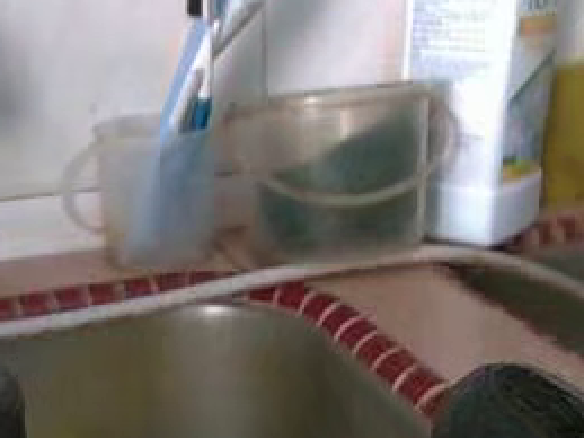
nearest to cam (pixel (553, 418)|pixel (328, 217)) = pixel (553, 418)
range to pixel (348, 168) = 19 in
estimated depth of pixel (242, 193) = 20 in
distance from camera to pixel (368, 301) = 19 in
